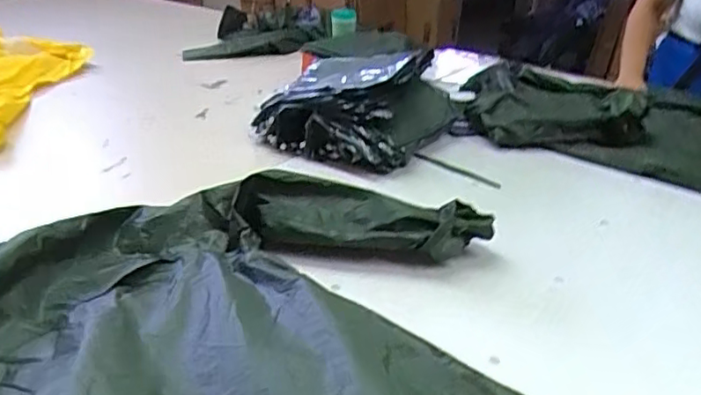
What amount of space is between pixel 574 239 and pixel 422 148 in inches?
16.03

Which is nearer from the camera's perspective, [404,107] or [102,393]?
[102,393]

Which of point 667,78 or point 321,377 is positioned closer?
point 321,377

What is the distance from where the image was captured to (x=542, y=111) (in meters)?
1.341

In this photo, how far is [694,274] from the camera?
2.984ft

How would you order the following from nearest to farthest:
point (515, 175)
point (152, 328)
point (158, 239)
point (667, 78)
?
1. point (152, 328)
2. point (158, 239)
3. point (515, 175)
4. point (667, 78)

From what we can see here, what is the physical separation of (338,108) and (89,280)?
56.2 cm

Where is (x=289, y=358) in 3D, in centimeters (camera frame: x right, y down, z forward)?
(-6.8, 17.9, 66.1)

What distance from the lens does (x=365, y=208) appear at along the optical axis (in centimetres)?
91.8

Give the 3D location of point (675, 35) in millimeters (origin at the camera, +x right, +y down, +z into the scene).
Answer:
(951, -472, 1734)

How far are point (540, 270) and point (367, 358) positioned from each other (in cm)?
38.4

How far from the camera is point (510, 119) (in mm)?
1346

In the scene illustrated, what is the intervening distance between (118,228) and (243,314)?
28.2 centimetres

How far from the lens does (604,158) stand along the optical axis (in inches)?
51.99

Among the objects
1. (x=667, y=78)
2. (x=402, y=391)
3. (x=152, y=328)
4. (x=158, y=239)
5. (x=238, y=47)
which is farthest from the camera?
(x=238, y=47)

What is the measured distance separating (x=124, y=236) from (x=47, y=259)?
11.3cm

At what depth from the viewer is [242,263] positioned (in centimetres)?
84.5

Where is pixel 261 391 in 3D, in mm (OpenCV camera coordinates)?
(-94, 204, 625)

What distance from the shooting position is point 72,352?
65.7 cm

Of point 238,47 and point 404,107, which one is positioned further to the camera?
point 238,47

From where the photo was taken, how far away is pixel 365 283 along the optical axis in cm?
87.4

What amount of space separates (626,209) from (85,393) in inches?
36.70

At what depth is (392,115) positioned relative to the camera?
1.223 meters
